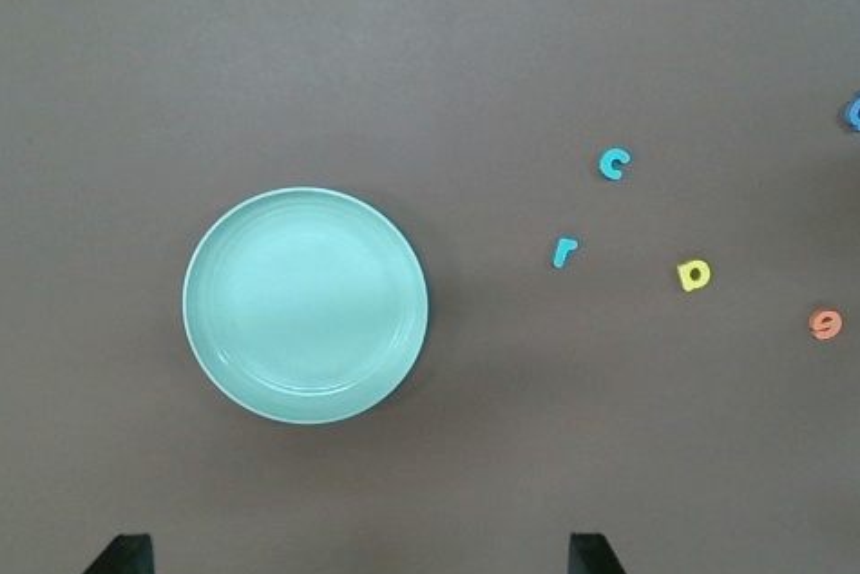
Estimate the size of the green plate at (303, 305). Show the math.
Actual size ≈ 19.8 cm
Edges: (183, 306), (428, 306)
Apparent size = 428 − 183 = 245 px
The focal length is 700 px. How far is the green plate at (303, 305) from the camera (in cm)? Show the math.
Distance = focal length × actual size / apparent size = 700 × 19.8 / 245 = 56.6 cm
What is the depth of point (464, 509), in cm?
63.9
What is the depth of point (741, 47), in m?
0.56
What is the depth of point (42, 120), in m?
0.56
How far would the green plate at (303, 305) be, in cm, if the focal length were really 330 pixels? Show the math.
Distance = focal length × actual size / apparent size = 330 × 19.8 / 245 = 26.7 cm
